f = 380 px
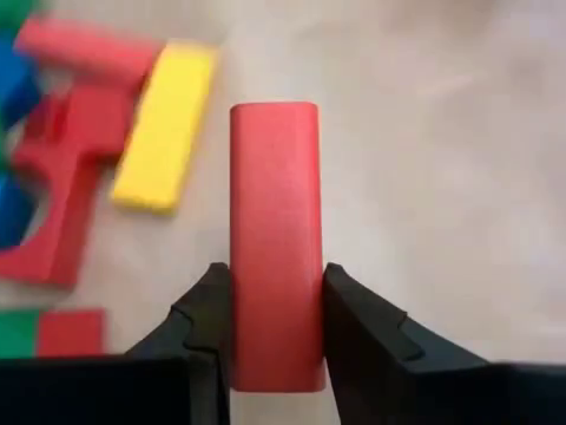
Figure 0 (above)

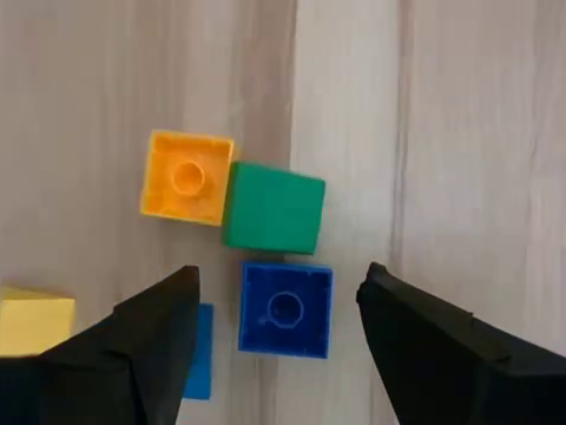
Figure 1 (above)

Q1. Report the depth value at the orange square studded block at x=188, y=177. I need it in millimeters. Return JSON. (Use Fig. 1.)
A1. {"answer_mm": 139}

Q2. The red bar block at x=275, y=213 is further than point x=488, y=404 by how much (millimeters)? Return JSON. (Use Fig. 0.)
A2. {"answer_mm": 51}

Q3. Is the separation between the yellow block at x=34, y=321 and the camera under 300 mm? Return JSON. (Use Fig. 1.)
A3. {"answer": true}

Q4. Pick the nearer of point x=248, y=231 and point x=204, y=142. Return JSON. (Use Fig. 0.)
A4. {"answer": "point x=248, y=231"}

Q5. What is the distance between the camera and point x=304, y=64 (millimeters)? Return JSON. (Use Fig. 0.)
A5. {"answer_mm": 229}

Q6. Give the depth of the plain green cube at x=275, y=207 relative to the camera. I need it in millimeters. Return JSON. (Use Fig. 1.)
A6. {"answer_mm": 134}

